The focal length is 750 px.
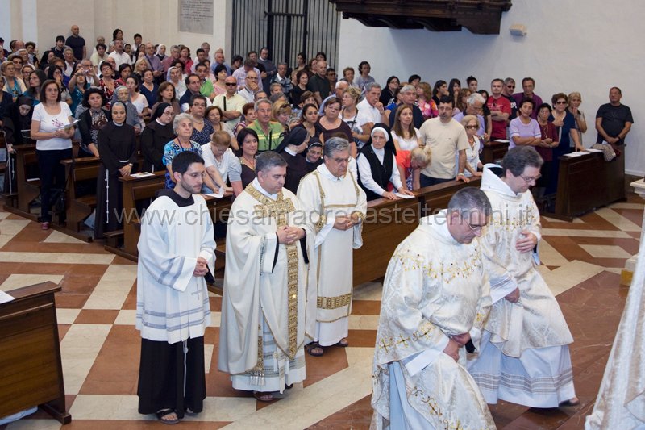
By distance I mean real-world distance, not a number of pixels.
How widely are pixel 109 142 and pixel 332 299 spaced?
3562mm

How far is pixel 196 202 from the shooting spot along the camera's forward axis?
15.6ft

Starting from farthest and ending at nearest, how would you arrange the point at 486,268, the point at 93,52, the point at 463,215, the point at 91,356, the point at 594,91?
the point at 93,52
the point at 594,91
the point at 91,356
the point at 486,268
the point at 463,215

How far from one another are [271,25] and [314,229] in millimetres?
13816

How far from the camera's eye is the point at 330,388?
5.43 m

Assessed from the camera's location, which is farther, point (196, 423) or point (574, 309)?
point (574, 309)

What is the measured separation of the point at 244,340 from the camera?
5000 millimetres

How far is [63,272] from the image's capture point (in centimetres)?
755

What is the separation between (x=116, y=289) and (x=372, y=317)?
2.45 m

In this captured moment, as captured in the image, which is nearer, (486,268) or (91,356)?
(486,268)

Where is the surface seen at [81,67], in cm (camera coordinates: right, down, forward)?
(-397, -242, 1229)

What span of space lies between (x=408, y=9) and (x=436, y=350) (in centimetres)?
1046

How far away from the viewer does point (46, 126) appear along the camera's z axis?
869 centimetres

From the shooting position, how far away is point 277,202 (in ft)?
16.8

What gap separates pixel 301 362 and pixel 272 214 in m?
1.08

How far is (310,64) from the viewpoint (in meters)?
14.9

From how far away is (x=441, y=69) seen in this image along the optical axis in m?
15.1

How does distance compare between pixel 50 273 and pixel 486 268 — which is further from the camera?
pixel 50 273

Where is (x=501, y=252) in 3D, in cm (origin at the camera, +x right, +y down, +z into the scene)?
(116, 25, 485)

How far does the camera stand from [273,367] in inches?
201

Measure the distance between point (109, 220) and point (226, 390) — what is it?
3615 millimetres

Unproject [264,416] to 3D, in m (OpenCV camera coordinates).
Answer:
(-0.38, 1.33, 4.95)

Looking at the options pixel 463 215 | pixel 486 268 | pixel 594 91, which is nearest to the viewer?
pixel 463 215
